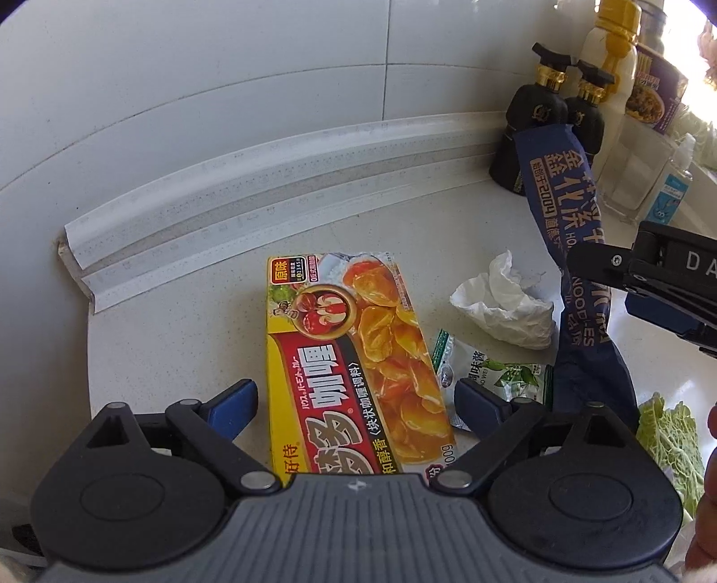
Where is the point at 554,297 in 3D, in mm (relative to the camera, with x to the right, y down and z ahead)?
(123, 4, 185)

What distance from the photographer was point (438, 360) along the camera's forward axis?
5.90 inches

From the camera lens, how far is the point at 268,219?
8.36 inches

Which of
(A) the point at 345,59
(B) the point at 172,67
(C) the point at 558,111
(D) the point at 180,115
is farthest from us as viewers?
(C) the point at 558,111

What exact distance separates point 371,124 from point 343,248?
0.101 m

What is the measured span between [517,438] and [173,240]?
217 mm

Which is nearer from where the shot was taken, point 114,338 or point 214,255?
point 114,338

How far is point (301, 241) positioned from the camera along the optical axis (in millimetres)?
200

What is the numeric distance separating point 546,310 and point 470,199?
0.130 m

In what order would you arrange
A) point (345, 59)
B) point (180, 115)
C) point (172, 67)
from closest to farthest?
1. point (172, 67)
2. point (180, 115)
3. point (345, 59)

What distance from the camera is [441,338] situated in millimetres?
158

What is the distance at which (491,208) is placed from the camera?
0.808 ft

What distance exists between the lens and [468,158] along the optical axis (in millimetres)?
281

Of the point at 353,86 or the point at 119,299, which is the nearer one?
the point at 119,299

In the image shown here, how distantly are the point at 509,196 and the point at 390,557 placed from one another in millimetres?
289

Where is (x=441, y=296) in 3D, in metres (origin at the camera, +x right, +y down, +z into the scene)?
(0.043, 0.002, 0.178)

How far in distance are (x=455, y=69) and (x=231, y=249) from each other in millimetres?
231

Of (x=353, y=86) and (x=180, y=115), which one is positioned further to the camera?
(x=353, y=86)

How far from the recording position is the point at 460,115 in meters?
0.251

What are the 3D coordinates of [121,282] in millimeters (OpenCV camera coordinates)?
(-161, -6, 168)

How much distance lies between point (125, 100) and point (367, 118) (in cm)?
17.0

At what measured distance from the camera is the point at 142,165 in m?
0.154

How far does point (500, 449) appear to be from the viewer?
0.063 m
